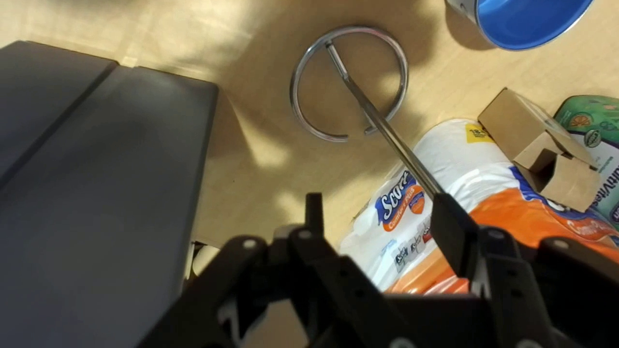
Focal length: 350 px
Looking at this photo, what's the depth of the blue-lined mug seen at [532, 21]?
12 inches
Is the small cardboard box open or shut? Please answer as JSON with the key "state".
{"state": "open"}
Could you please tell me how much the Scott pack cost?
I'm afraid the photo can't tell me what the pack cost.
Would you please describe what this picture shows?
A black gripper reaches over a light wooden surface holding a metal rod with a ring-shaped end, a Scott paper pack in white and orange wrapping, a small cardboard box, a blue-lined container, a green package and a large dark grey panelled object.
